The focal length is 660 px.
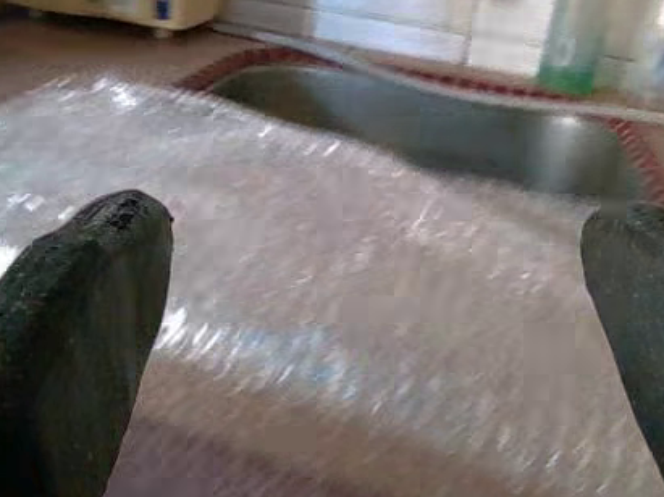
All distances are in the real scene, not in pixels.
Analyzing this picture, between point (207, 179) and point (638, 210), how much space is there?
27.7cm

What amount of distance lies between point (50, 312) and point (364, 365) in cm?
21.4

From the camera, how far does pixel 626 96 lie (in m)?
0.701

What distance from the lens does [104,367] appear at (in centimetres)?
7.6

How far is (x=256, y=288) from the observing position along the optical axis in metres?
0.293

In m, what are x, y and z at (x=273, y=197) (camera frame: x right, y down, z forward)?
(-0.032, -0.028, 0.342)

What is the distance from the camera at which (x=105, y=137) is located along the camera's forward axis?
1.227ft

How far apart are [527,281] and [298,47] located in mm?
510

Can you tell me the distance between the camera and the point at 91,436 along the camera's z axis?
0.241ft

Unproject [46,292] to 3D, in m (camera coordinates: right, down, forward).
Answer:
(-0.030, 0.005, 0.068)

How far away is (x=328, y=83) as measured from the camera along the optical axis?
721 mm

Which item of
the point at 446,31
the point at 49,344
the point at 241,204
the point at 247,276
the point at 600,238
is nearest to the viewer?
the point at 49,344

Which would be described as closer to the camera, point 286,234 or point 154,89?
point 286,234

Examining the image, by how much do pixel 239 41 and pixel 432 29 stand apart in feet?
0.768

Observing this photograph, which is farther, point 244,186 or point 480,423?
point 244,186

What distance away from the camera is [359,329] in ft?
0.923

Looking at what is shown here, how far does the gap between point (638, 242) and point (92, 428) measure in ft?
0.244

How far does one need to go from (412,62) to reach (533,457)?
58.7cm

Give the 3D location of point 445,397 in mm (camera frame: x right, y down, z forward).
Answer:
(45, 59, 263)

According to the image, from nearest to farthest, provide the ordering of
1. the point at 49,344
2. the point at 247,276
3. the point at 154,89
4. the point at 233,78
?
the point at 49,344
the point at 247,276
the point at 154,89
the point at 233,78

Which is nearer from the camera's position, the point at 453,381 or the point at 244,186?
the point at 453,381

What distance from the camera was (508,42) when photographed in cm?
75.1

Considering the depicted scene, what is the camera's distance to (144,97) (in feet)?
1.364
